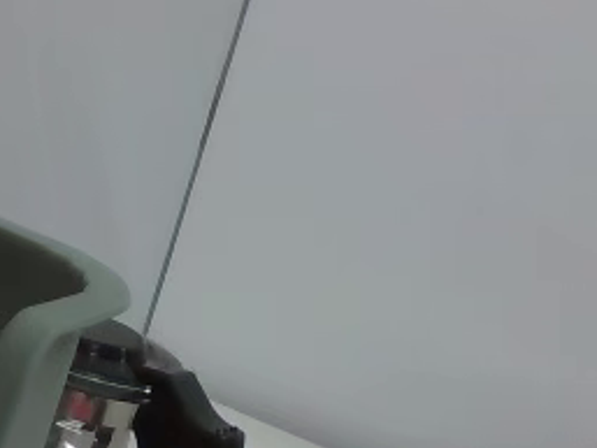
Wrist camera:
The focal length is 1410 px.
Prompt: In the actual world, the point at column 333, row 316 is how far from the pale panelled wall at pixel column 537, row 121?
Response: 180 millimeters.

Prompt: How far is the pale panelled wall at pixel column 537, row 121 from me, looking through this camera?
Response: 903 millimeters.

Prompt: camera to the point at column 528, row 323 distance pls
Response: 916 millimeters.

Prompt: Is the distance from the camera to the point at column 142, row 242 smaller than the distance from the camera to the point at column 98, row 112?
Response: No.

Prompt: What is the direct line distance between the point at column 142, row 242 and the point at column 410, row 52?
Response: 210 millimeters.

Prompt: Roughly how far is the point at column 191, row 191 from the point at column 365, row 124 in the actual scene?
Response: 128 millimeters.

